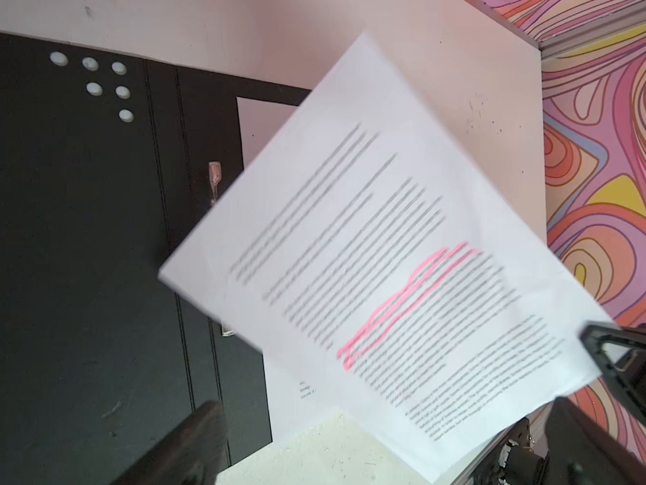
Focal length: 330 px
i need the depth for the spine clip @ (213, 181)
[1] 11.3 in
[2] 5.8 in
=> [1]
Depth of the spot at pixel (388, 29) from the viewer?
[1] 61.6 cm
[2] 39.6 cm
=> [2]
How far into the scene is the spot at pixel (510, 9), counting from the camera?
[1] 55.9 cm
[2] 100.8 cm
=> [1]
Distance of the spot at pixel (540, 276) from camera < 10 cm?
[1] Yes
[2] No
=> [2]
